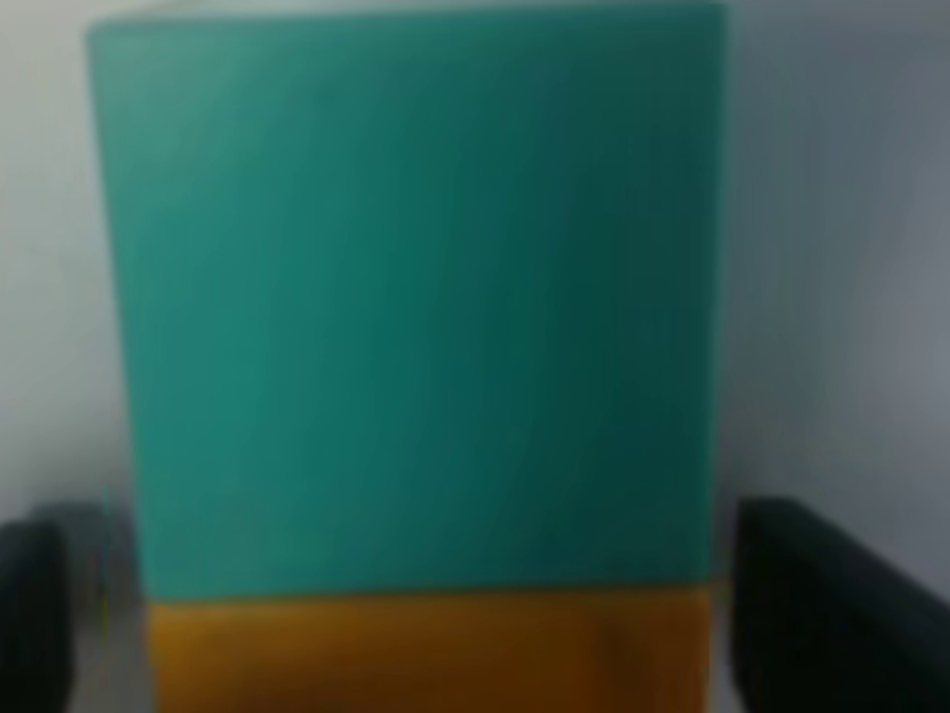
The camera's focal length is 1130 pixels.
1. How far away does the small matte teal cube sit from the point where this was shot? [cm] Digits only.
8.1
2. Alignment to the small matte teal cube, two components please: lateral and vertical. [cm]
0.0 to the right, then 4.7 up
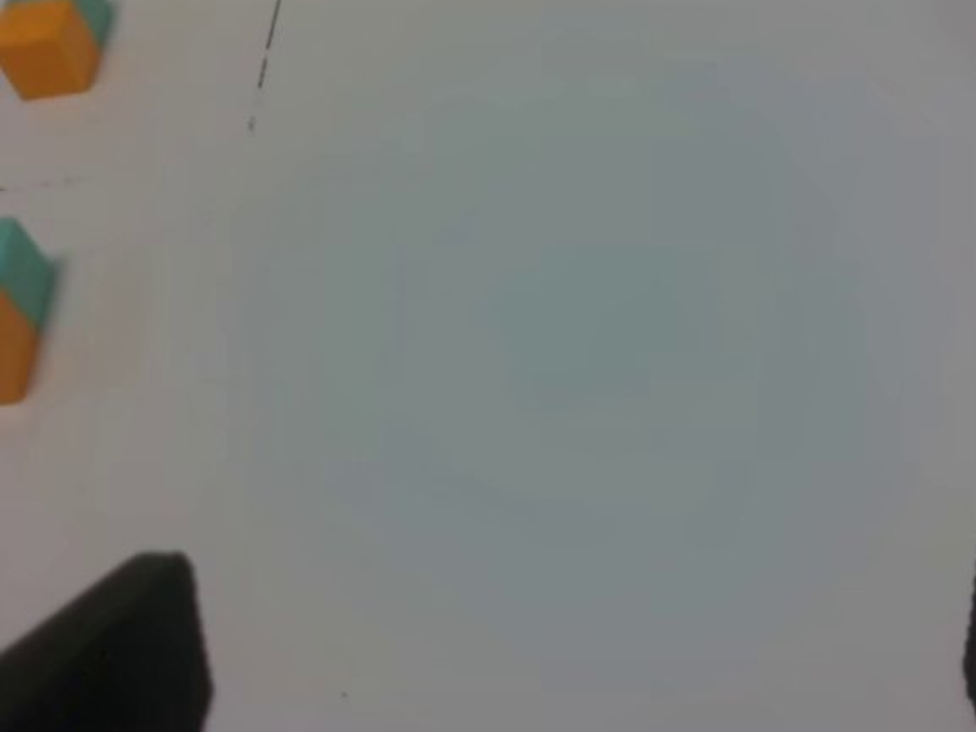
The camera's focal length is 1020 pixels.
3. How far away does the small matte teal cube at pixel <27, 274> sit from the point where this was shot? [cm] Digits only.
47.3
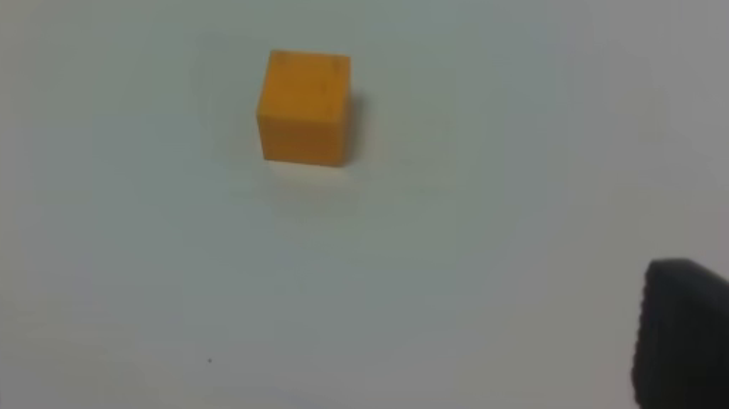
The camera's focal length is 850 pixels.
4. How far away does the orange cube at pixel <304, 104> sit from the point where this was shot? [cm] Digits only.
39.0
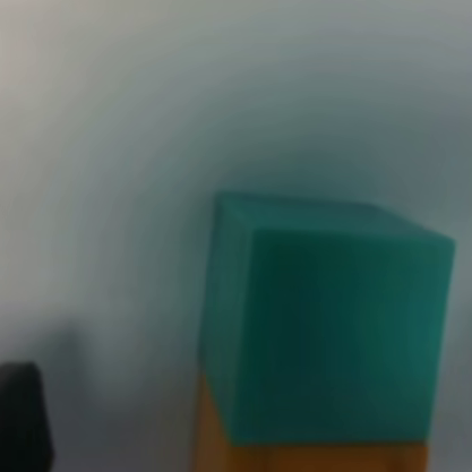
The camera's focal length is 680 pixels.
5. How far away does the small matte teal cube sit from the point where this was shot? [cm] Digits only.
11.5
